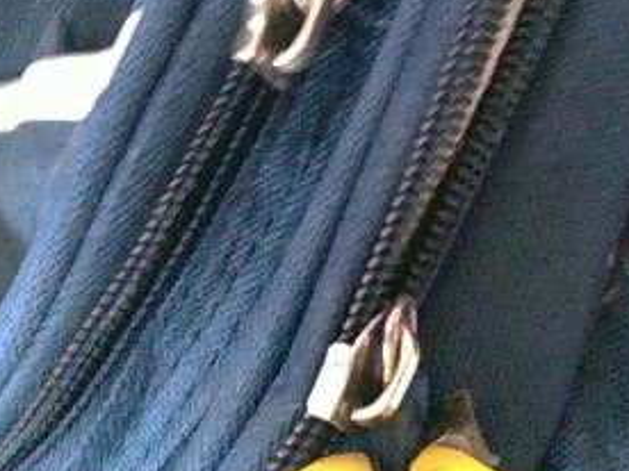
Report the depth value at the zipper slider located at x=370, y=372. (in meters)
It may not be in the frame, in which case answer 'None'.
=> 0.093
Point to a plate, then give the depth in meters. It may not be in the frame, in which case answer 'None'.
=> None
